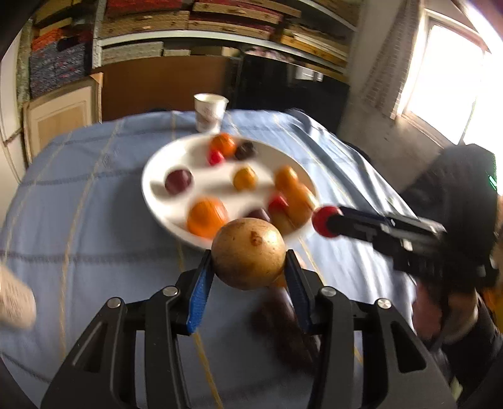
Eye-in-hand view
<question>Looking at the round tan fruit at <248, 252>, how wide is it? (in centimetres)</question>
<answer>4.4 cm</answer>
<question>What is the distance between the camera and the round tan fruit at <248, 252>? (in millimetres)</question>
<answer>99 mm</answer>
